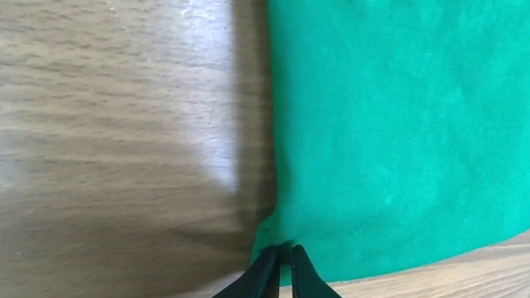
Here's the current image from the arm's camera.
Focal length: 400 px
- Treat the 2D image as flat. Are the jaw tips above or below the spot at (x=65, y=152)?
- Below
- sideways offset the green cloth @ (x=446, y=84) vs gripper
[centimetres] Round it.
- Right 7 centimetres
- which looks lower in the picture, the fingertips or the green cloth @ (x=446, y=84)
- The fingertips
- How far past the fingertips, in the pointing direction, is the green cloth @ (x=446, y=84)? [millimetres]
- 60 millimetres
